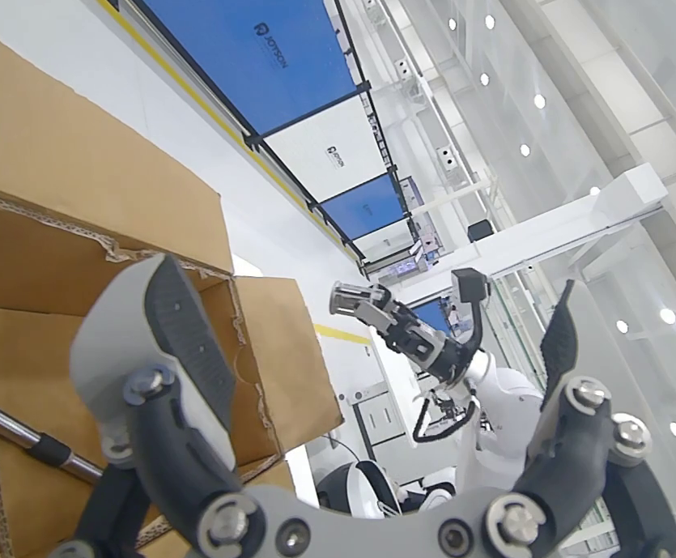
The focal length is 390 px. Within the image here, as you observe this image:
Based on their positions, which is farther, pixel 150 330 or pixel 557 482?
pixel 150 330

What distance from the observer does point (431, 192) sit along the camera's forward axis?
6343mm

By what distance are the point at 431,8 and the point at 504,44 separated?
5.439 ft

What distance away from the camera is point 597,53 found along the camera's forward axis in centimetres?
445.5

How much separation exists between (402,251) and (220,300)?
554.6 cm

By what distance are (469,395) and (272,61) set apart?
2784mm

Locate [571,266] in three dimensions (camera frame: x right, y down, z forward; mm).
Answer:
(3915, -199, 6126)

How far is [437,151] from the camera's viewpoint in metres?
6.358

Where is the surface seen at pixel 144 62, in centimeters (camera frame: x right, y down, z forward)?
(-106.8, -118.8, 213.7)

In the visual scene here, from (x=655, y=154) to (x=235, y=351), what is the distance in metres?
5.610

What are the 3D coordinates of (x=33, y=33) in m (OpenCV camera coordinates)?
(-1.143, -0.914, 1.441)

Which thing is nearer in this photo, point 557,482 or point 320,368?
point 557,482

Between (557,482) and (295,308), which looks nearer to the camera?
(557,482)

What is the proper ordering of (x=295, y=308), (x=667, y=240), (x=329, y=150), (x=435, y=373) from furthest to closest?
(x=667, y=240), (x=329, y=150), (x=295, y=308), (x=435, y=373)

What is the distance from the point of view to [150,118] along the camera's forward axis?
6.619 ft

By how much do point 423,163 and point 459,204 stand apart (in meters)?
0.942

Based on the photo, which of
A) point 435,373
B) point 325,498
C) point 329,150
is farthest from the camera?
point 329,150

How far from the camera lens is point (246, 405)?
1.554 ft

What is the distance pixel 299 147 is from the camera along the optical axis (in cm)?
348.2

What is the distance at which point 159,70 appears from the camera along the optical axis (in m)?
2.268

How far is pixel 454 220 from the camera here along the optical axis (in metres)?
6.460

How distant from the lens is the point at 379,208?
4.767 m

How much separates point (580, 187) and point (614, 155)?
0.678m
